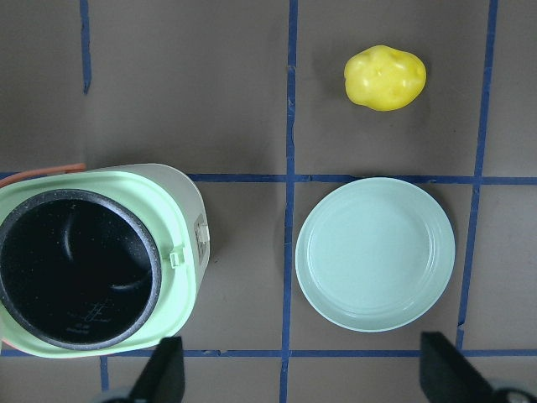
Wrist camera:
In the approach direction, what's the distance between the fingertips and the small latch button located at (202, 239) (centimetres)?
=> 23.3 cm
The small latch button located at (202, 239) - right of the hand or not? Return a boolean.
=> false
